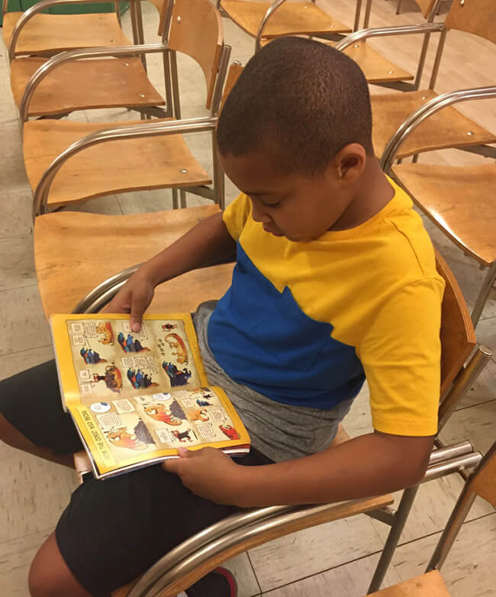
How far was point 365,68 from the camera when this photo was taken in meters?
2.01

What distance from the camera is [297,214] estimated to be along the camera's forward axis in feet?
1.97

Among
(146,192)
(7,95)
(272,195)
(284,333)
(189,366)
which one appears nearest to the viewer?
(272,195)

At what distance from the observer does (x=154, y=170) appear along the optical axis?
1.48 m

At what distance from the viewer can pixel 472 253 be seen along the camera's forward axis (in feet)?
4.04

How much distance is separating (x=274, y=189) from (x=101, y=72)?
1.68 m

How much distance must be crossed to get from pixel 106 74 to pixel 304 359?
1645 millimetres

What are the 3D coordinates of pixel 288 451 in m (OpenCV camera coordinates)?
(0.06, 0.22, 0.78)

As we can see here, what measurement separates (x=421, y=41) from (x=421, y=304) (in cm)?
362

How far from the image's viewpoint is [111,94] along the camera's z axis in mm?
1830

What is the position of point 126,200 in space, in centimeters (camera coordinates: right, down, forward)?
(-49, -39, 220)

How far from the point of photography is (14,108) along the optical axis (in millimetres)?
2770

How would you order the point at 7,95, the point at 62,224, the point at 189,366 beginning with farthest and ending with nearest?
1. the point at 7,95
2. the point at 62,224
3. the point at 189,366

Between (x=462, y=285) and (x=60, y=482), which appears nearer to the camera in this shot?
(x=60, y=482)

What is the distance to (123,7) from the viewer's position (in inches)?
163

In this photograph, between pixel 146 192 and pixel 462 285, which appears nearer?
pixel 462 285

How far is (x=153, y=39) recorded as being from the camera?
3514mm

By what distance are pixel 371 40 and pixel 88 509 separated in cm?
377

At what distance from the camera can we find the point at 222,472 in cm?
66

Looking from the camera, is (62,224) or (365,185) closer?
(365,185)

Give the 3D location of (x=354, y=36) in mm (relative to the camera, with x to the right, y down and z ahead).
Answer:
(336, -826, 1740)

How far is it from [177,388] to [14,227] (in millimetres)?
1452

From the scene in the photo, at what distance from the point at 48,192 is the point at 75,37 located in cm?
118
